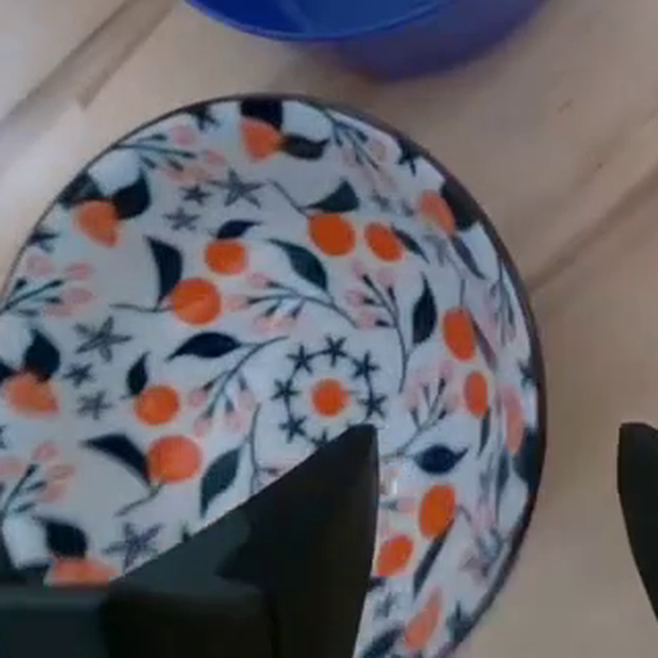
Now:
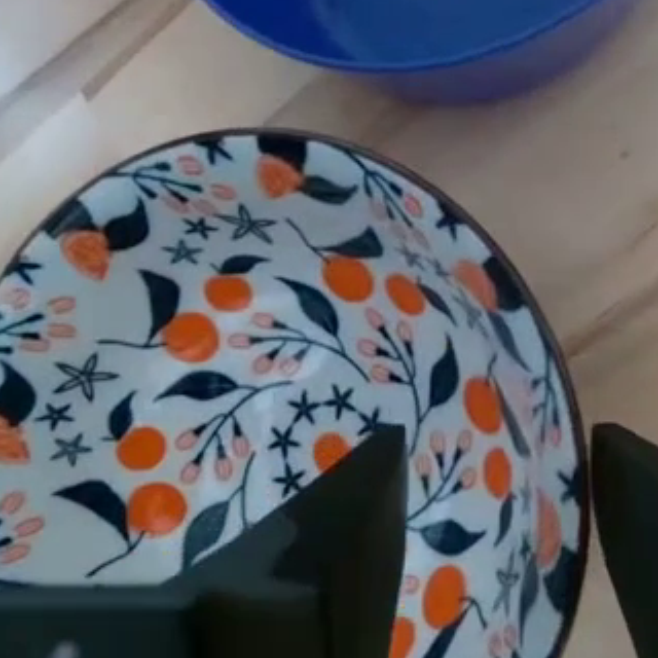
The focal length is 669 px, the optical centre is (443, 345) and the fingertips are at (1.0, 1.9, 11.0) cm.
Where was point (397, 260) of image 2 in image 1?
[371, 207]
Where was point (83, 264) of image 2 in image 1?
[95, 232]
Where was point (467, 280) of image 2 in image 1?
[430, 210]
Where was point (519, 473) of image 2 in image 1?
[492, 387]
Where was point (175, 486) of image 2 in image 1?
[189, 438]
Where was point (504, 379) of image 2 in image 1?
[473, 302]
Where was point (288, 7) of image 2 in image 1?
out of view
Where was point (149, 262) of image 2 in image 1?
[153, 229]
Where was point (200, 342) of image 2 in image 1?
[204, 305]
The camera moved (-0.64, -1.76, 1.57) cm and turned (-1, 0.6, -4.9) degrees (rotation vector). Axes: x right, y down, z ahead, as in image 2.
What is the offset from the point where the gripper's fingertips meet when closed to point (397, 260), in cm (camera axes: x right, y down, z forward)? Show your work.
In image 1: (371, 207)
Lens distortion: small
Corrected for the turn = (371, 207) rotated by (1, -0.6, 4.9) degrees = (376, 189)
Disparity in y = 189 - 260 = -71 px
Pixels from centre = 189 - 345 = -156 px
Depth = (focal length * move down - pixels from centre * move ahead) / disparity = (669 * (-1.76) - (-156) * 1.57) / (-71) = (-1177.44 - (-244.92)) / (-71) = -932.52 / (-71) = 13.1 cm
Right of the camera = (x - centre x) * depth / focal length = (397 - 443) * 13.1 / 669 = -0.9 cm
Down from the camera = (y - centre y) * depth / focal length = (260 - 345) * 13.1 / 669 = -1.7 cm
Offset = (right, down, depth) - fingertips = (-0.9, -1.7, 13.1) - (1.0, 1.9, 11.0) = (-1.9, -3.6, 2.1) cm
Would closing now pinch that exact spot? no
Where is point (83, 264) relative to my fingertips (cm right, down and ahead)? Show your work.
In image 1: (95, 232)
Lens distortion: small
Corrected for the turn = (95, 232) rotated by (1, -0.6, 4.9) degrees = (96, 189)
Disparity in y = 189 - 264 = -75 px
Pixels from centre = 189 - 345 = -156 px
Depth = (focal length * move down - pixels from centre * move ahead) / disparity = (669 * (-1.76) - (-156) * 1.57) / (-75) = (-1177.44 - (-244.92)) / (-75) = -932.52 / (-75) = 12.4 cm
Right of the camera = (x - centre x) * depth / focal length = (83 - 443) * 12.4 / 669 = -6.7 cm
Down from the camera = (y - centre y) * depth / focal length = (264 - 345) * 12.4 / 669 = -1.5 cm
Offset = (right, down, depth) - fingertips = (-6.7, -1.5, 12.4) - (1.0, 1.9, 11.0) = (-7.7, -3.4, 1.4) cm
Would closing now pinch that exact spot? no
